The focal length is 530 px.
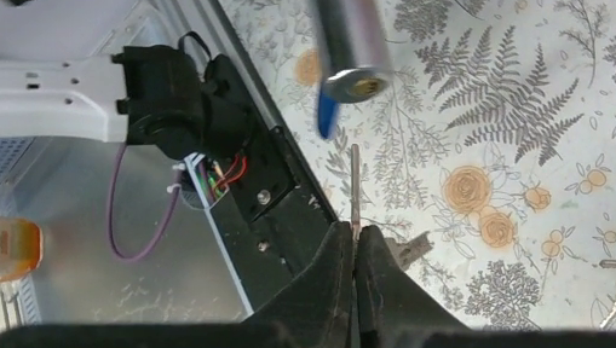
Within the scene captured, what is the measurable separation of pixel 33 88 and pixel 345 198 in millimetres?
272

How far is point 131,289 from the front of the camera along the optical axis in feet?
2.137

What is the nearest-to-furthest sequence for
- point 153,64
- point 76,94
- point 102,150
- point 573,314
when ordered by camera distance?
1. point 573,314
2. point 76,94
3. point 153,64
4. point 102,150

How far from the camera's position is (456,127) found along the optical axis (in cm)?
43.0

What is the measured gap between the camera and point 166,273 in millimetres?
618

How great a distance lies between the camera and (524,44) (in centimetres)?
40.7

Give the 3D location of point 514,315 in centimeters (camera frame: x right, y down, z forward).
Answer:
(15.5, 10.6, 37.8)

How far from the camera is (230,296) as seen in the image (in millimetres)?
551

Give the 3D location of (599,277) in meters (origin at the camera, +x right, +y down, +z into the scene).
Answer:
(0.204, 0.073, 0.346)

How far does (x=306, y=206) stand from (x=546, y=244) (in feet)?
0.738

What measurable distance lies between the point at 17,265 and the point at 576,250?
28.12 inches

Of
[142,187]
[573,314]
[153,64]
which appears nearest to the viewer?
[573,314]

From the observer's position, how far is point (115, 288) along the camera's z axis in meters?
0.671

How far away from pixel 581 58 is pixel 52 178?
728mm

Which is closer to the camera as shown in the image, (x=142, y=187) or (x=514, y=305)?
(x=514, y=305)

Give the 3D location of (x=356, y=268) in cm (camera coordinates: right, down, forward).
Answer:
(1.0, 1.9, 10.6)

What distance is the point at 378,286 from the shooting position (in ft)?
0.306

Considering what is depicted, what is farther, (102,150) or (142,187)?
(102,150)

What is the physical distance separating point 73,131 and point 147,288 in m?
0.244

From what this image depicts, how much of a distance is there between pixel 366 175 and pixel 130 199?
34.4 cm

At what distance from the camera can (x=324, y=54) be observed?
0.577ft

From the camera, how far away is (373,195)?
47.0 cm

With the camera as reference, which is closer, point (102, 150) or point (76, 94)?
point (76, 94)
